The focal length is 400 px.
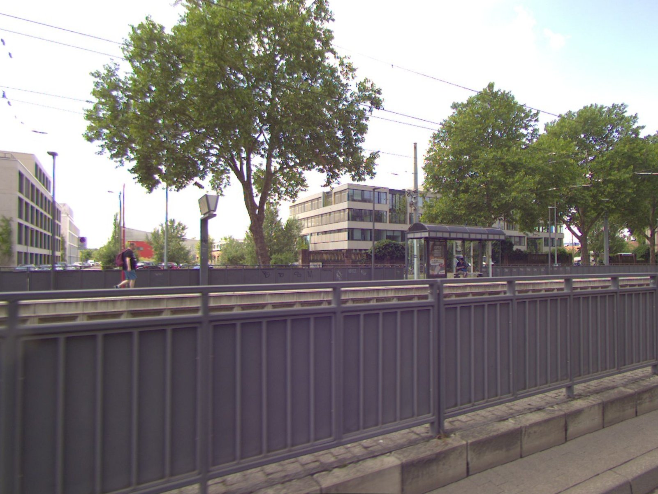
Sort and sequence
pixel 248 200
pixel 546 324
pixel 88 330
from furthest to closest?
pixel 248 200 > pixel 88 330 > pixel 546 324

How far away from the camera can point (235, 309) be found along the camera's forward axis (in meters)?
12.6

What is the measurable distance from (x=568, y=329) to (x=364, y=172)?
27456 millimetres

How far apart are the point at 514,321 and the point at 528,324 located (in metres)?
0.11

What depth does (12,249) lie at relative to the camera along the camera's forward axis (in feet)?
178

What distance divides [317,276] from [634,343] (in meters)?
15.5

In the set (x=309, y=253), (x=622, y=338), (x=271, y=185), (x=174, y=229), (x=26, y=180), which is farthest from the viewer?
(x=174, y=229)

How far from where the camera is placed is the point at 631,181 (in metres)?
42.4

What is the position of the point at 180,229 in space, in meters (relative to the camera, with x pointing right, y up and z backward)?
(-27.80, 3.11, -78.04)

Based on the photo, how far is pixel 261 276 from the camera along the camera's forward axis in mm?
17559

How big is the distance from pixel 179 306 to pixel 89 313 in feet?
7.10

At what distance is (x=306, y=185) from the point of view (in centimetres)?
3573

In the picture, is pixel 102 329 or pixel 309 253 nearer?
pixel 102 329

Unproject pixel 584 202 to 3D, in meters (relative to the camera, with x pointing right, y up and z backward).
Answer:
(26.72, 4.43, -40.95)

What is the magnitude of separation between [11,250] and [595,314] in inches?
2604

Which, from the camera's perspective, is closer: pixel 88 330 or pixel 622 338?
pixel 622 338

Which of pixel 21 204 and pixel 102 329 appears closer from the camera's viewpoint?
pixel 102 329

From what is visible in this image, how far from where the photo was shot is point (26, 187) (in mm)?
63100

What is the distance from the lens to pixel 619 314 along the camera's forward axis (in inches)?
140

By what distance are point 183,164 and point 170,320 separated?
1248 cm

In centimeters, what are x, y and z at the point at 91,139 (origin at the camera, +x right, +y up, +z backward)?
(-1293, 563, -2289)

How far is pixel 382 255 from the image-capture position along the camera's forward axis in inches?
1669

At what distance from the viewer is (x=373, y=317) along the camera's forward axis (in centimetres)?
713
